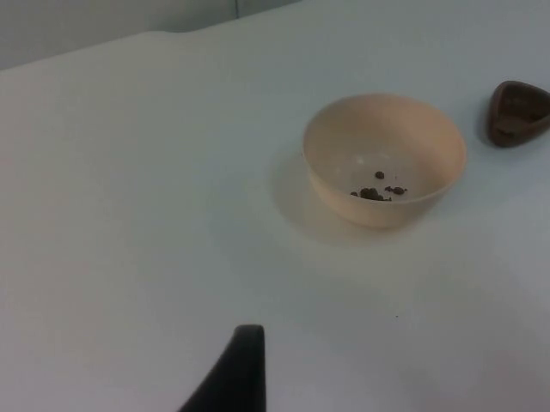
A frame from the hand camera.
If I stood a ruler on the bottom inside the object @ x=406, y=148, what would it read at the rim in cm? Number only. 6.6
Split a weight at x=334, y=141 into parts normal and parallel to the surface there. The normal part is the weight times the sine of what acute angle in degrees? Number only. 14
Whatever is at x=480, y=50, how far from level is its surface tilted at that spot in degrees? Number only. 0
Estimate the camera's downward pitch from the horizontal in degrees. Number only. 49
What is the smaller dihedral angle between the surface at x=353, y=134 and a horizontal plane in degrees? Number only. 75
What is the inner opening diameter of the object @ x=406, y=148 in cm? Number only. 13.7
